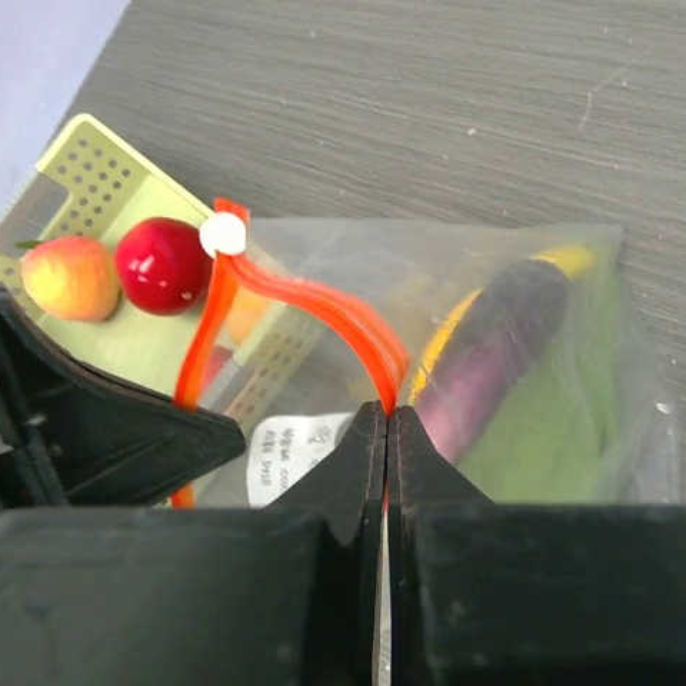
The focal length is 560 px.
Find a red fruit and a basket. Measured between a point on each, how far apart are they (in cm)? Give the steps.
Red fruit: pixel (163, 263), depth ≈ 41.8 cm
Basket: pixel (93, 186), depth ≈ 50.7 cm
Offset across the image ≈ 13.2 cm
Depth offset = 50.7 - 41.8 = 8.9 cm
Distance = sqrt(offset across the image^2 + depth offset^2) = sqrt(13.2^2 + 8.9^2) = 15.9 cm
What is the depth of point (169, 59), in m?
0.582
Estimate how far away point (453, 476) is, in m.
0.096
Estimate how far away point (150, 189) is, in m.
0.532
